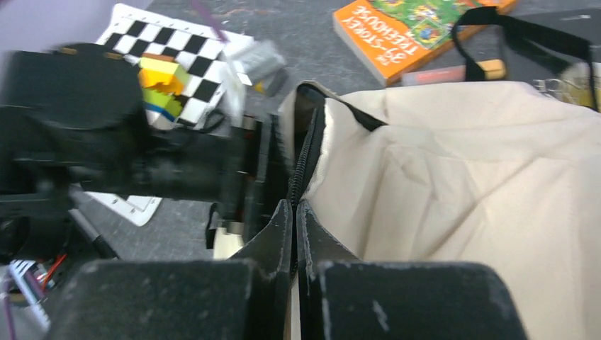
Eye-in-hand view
1. Straight-line distance, the surface at (484, 40) to the surface at (375, 222)?
12 inches
2. Check: the surface at (375, 222) nearer than 20 inches to camera?
yes
3. How far off is the surface at (434, 206) from the surface at (139, 25)?
24 inches
4. How far is the surface at (139, 25) from me, looking through this camera?
23 inches
5. Let me check the distance from the surface at (503, 193) to the surface at (413, 190).
3 inches
6. Estimate depth: the surface at (503, 193).
11 inches
7. How far away from the viewer does the surface at (413, 190) sit?
12 inches
8. Which of the surface at (434, 206) and the surface at (484, 40) is the camera farther from?
the surface at (484, 40)
